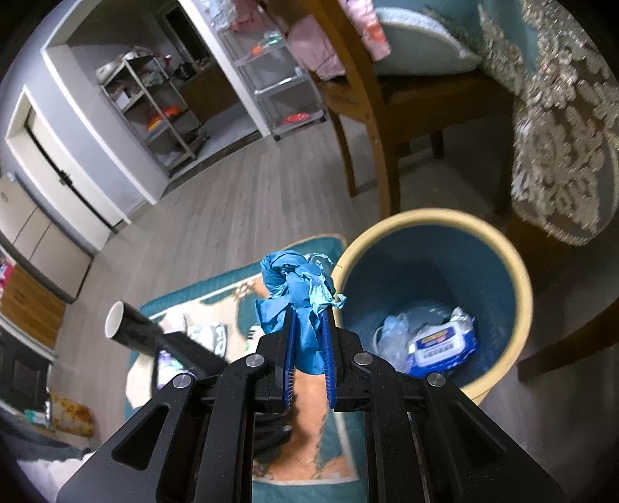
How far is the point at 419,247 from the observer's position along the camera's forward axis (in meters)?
0.35

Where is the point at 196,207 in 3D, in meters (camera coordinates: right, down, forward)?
(-0.654, -0.278, 1.240)

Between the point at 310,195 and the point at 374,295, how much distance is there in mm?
574

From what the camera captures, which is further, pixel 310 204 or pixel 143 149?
pixel 143 149

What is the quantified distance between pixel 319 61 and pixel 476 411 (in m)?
0.46

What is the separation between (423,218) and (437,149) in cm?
61.4

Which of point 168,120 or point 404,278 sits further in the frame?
point 168,120

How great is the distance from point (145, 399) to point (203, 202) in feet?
3.68

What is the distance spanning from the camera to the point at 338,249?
38.9 centimetres

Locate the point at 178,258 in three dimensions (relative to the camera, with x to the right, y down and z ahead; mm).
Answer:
(-628, 14, 1008)

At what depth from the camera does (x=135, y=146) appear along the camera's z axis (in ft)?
4.97

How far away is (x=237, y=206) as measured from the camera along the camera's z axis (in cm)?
104.5

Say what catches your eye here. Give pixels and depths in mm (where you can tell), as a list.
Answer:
- wooden chair (363,116): 313 mm
- clear plastic wad (391,333)
- lace cloth (556,154)
- crumpled blue glove (298,289): 127 mm
- blue wipes pack (441,344): 359 mm

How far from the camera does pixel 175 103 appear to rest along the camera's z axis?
1.90 m

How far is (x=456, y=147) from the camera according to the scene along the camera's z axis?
0.74 m

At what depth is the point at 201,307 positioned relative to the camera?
0.42 metres

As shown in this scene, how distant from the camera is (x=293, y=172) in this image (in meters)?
1.03
